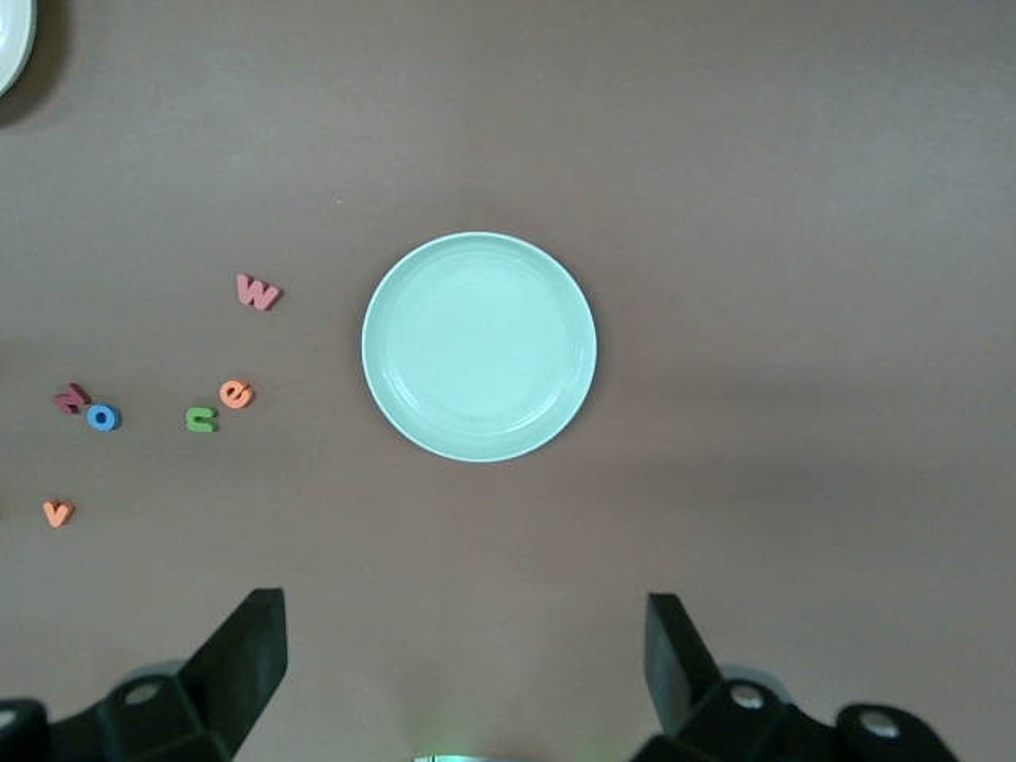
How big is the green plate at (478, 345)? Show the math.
True span ≈ 20.0 cm
Opposite edges: (361, 347), (597, 347)
Apparent span = 597 - 361 = 236 px
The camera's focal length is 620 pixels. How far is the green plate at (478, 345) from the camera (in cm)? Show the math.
Distance = focal length · true span / apparent span = 620 · 20.0 / 236 = 52.5 cm
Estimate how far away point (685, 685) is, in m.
0.115
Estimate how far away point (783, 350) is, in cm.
54.1
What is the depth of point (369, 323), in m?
0.515
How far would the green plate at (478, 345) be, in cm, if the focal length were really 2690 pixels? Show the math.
Distance = focal length · true span / apparent span = 2690 · 20.0 / 236 = 228.0 cm
